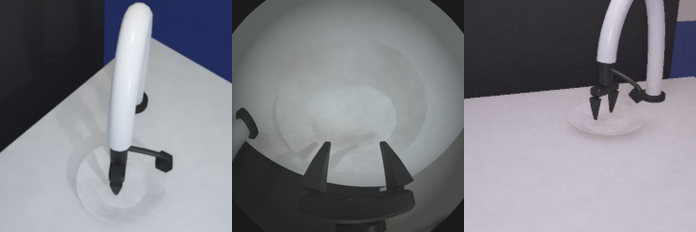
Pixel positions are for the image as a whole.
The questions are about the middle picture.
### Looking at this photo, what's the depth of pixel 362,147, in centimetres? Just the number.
15.6

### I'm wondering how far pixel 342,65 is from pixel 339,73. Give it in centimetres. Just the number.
1.0

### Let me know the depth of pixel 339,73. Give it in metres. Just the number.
0.084

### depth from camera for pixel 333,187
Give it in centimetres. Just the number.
44.2

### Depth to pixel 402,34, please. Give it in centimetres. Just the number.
6.2

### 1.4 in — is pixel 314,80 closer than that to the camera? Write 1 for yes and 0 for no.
0

